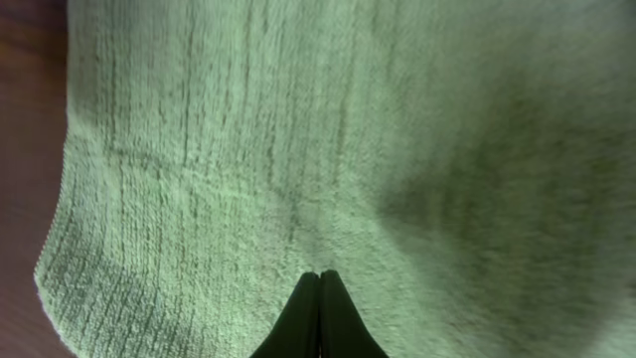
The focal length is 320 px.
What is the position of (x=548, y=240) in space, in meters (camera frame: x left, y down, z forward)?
(-0.082, 0.022, 0.112)

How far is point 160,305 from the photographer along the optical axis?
164 millimetres

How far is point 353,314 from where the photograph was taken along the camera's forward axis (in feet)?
0.220

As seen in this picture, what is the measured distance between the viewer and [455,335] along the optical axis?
0.126 metres

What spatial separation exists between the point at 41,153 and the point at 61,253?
0.194ft

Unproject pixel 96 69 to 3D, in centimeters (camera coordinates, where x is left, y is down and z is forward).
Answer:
(11.3, -5.6, 16.6)

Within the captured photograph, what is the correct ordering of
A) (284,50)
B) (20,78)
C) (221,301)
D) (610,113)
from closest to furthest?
(610,113), (284,50), (221,301), (20,78)

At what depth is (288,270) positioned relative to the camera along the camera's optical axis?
0.141m

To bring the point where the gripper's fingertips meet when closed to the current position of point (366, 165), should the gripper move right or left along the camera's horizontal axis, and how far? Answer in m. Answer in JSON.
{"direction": "right", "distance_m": 0.020}

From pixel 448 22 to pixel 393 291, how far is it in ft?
0.341

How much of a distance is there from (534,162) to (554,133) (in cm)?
1.1

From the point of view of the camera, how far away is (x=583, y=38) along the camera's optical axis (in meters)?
0.102

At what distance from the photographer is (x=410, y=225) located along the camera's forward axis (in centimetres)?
12.6

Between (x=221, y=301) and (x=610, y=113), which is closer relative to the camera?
(x=610, y=113)

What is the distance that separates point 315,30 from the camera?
0.127 m

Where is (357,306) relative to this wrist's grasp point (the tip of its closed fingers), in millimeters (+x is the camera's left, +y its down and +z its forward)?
(-18, 20, 41)

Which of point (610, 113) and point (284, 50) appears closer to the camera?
point (610, 113)

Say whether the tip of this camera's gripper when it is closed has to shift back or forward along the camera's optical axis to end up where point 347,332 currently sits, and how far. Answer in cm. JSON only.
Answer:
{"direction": "back", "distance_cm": 3.4}

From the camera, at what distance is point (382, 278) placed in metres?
0.131

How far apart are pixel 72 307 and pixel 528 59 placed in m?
0.243

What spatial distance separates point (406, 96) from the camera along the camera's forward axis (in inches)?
4.76

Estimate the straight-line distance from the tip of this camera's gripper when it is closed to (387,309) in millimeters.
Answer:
52

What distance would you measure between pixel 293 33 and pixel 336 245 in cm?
8.8

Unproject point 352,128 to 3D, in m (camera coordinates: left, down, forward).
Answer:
(-0.015, -0.019, 0.128)

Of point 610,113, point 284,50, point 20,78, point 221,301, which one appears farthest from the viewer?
point 20,78

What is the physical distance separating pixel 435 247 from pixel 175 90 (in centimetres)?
13.4

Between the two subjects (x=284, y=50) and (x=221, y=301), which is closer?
(x=284, y=50)
